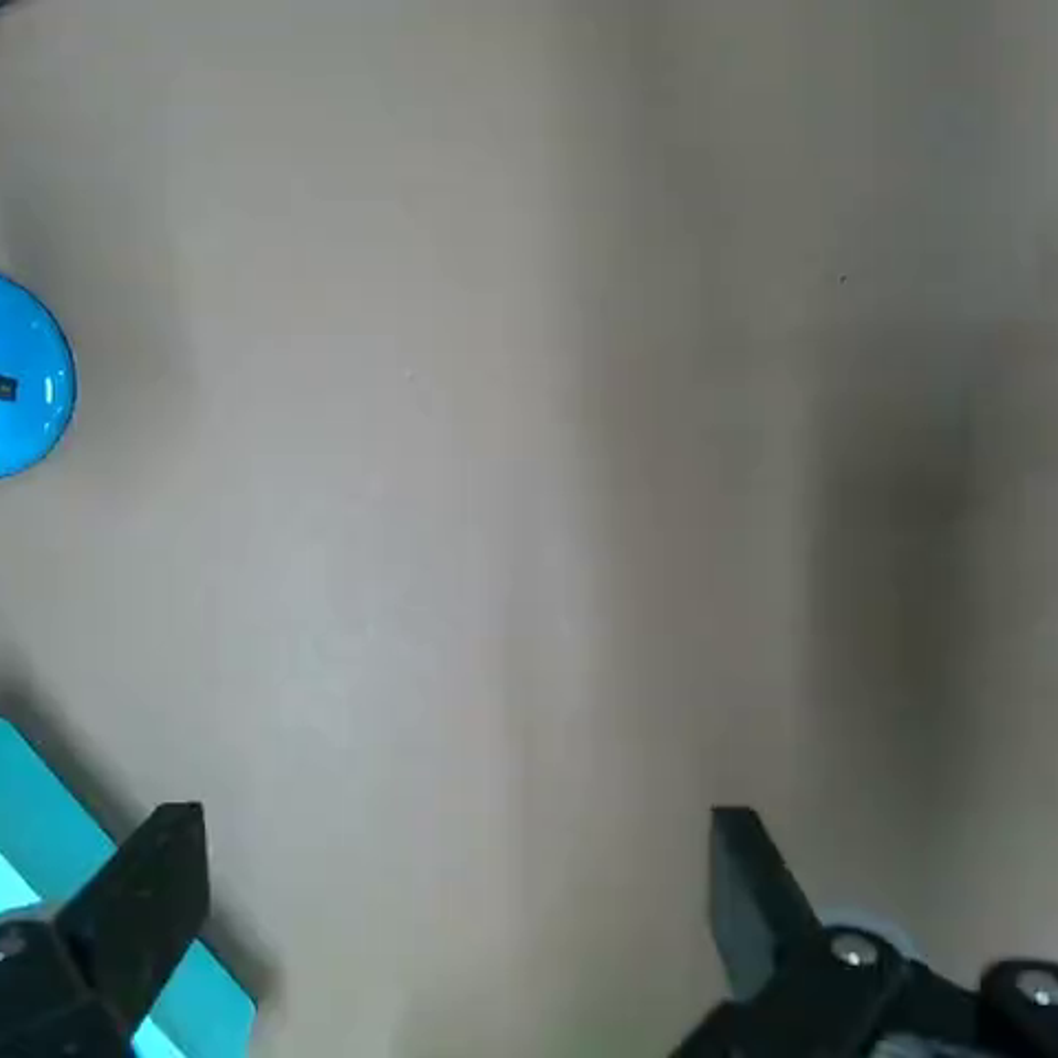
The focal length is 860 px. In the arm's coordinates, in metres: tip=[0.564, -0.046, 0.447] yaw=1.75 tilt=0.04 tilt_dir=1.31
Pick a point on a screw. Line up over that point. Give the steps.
Screw: pixel (1041, 986)
Spot straight below the gripper: (481, 520)
Error right in the image ≈ 0.061 m
Error up in the image ≈ 0.013 m (measured in the arm's xy plane; from this camera angle, the point appears below the landing spot)
Image right, in the arm's axes = (cos(yaw), sin(yaw)) = (cos(1.75), sin(1.75)) = (-0.178, 0.984)
Image up, in the arm's axes = (-sin(yaw), cos(yaw)) = (-0.984, -0.178)
Move = error right × image right + error up × image up = 0.061 × (-0.178, 0.984) + 0.013 × (-0.984, -0.178) = (-0.024, 0.058) m
Goal = tip + move = (0.564, -0.046) + (-0.024, 0.058) = (0.540, 0.012) m
Length of the move = √((-0.024)² + 0.058²) = 0.063 m
Lined up before the move (within 0.02 m)? 0.063 ≥ 0.02, so no
